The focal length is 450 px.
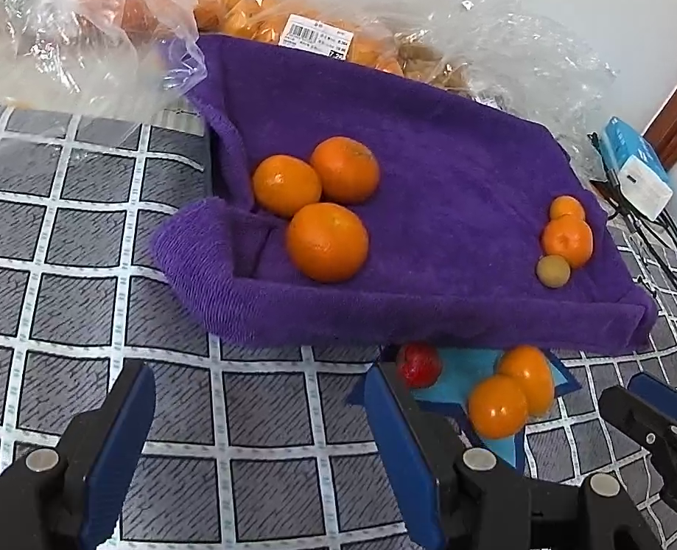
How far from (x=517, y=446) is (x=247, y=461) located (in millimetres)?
149

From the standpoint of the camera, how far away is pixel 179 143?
24.1cm

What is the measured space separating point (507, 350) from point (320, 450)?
0.395ft

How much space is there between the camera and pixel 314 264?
8.23 inches

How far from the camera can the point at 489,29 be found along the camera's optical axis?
40.6cm

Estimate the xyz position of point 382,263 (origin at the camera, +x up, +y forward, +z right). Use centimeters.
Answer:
(0.6, 25.1, 2.5)

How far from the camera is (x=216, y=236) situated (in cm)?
17.1

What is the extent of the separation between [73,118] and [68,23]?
72 millimetres

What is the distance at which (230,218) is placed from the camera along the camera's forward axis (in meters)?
0.193

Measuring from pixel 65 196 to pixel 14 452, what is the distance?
5.09 inches

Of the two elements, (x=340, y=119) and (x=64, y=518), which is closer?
(x=64, y=518)

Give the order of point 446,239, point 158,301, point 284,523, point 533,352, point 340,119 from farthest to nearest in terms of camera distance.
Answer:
point 340,119 → point 446,239 → point 533,352 → point 158,301 → point 284,523

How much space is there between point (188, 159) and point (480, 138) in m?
0.262

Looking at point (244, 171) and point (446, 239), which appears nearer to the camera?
point (244, 171)

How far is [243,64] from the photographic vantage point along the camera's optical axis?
0.911ft

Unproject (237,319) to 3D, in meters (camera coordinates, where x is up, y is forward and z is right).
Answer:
(-0.018, 0.177, -0.040)

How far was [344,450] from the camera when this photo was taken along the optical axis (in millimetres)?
185

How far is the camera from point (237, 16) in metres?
0.331

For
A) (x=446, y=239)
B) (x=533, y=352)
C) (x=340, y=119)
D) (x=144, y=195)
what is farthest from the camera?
(x=340, y=119)

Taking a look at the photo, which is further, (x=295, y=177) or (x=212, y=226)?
(x=295, y=177)

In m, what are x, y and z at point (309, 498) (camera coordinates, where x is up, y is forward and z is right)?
(-0.090, 0.167, -0.009)

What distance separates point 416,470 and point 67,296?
0.533ft

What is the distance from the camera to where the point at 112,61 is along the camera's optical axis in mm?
231
